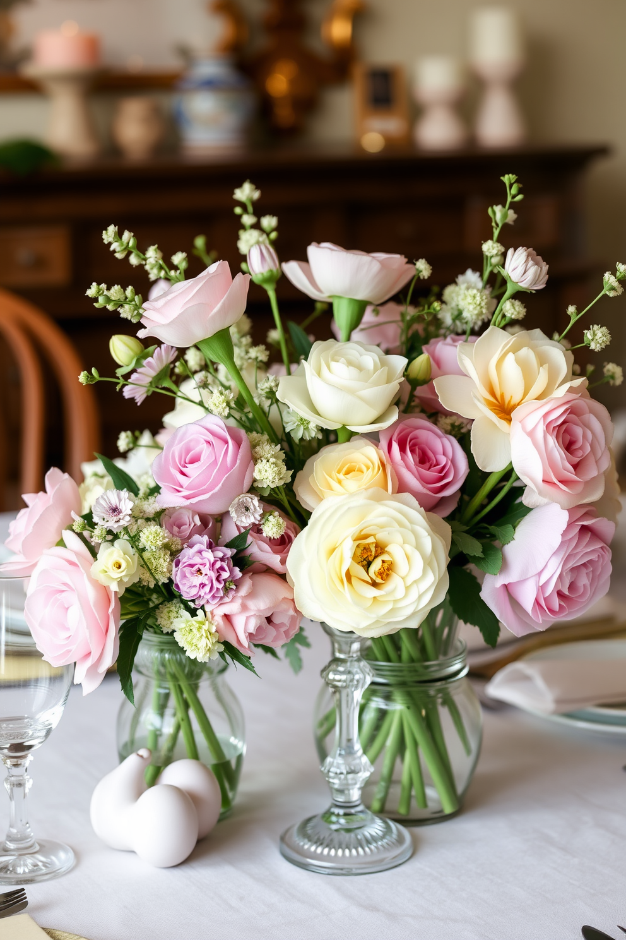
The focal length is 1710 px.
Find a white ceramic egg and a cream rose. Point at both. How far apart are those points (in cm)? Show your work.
White ceramic egg: at (196, 789), depth ≈ 106.7 cm
Cream rose: at (370, 562), depth ≈ 97.7 cm
Difference across the image ≈ 18.1 cm
Depth difference = 106.7 - 97.7 = 9.0 cm
Straight-line distance = √(difference across the image² + depth difference²) = √(18.1² + 9.0²) = 20.2 cm
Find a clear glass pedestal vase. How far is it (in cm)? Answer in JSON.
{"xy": [346, 781], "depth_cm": 107.9}
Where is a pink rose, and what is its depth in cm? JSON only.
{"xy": [73, 612], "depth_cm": 98.3}
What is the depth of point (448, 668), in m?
1.116
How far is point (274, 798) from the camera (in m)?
1.148
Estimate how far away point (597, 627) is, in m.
1.460
